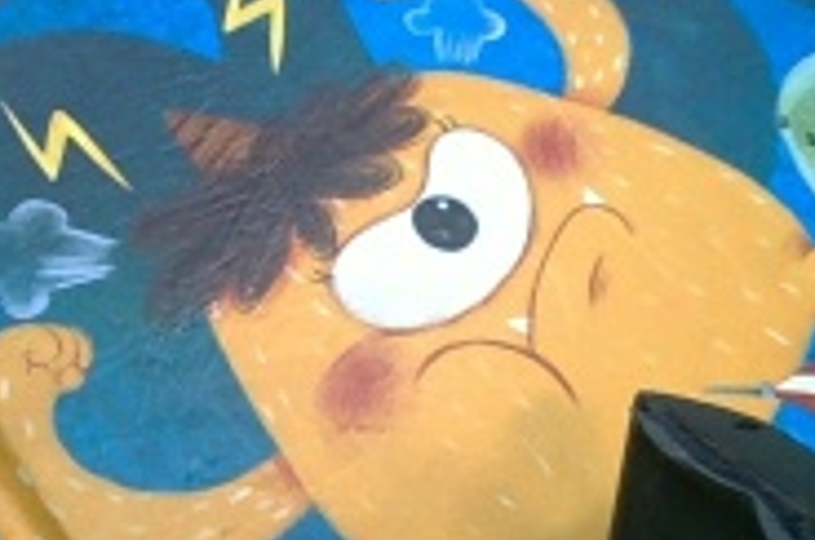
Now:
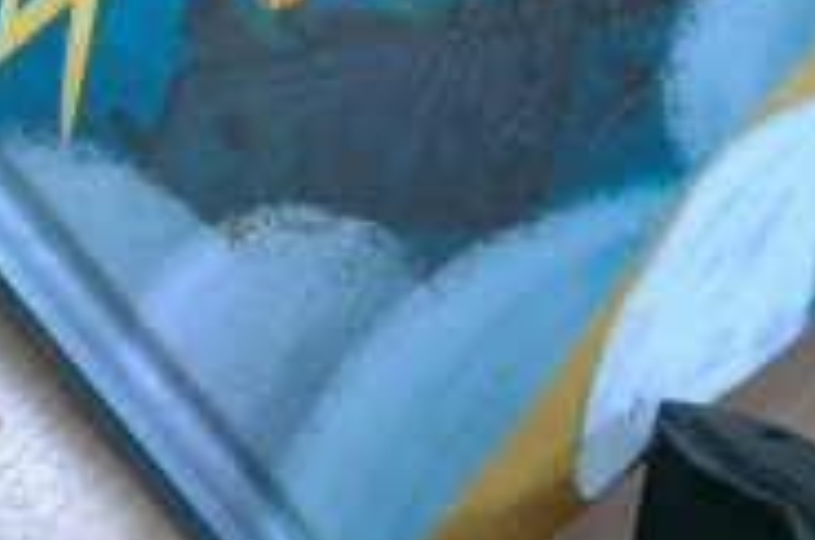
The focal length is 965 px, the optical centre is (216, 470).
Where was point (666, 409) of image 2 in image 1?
on the gripper
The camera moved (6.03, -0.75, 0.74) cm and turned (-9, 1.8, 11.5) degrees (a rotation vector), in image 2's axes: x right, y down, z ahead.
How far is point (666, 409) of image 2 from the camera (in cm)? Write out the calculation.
Same point in image 1: it moves with the camera, so can't triangulate
Depth by eye ≈ 9.5 cm
